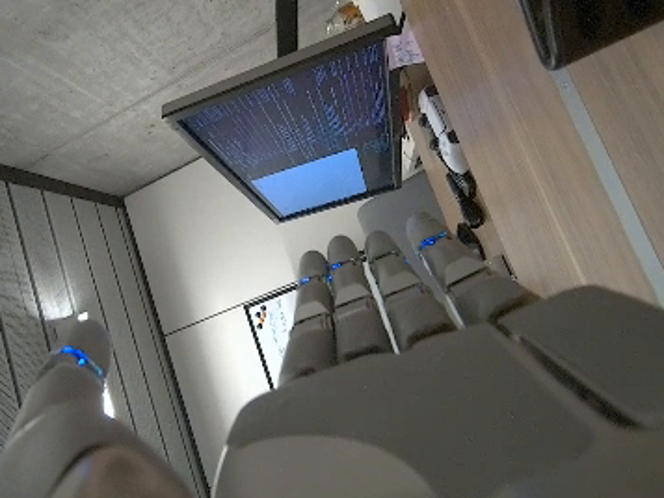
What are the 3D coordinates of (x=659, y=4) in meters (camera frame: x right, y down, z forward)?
(0.123, -0.087, 0.183)

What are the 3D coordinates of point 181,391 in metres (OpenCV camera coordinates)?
(-0.889, 0.767, 2.295)

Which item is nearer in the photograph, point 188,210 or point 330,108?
point 330,108

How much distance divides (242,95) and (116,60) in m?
1.078

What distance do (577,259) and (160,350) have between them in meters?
2.301

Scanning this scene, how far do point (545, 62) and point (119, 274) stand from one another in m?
2.316

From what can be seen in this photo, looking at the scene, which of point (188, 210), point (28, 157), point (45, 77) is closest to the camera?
point (45, 77)

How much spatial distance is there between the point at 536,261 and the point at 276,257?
192.6cm

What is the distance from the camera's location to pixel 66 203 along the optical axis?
1906mm

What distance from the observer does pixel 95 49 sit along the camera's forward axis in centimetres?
130.2

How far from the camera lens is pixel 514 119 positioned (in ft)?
1.234

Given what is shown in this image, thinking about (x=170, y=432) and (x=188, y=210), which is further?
(x=188, y=210)

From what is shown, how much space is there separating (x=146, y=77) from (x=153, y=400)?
4.842 feet

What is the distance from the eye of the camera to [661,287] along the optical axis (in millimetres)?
274

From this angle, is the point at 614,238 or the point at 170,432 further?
the point at 170,432

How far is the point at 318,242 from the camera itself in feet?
7.515

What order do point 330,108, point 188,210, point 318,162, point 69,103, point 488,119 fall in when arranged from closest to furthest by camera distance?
1. point 488,119
2. point 330,108
3. point 318,162
4. point 69,103
5. point 188,210

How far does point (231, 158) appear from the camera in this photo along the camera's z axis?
0.791 m

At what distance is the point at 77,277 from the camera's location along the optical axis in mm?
1818

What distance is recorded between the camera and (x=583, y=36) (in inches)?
7.46

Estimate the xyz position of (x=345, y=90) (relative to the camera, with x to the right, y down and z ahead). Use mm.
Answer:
(16, -238, 686)

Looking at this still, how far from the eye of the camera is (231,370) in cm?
227.8

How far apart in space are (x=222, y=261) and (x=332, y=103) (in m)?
1.766
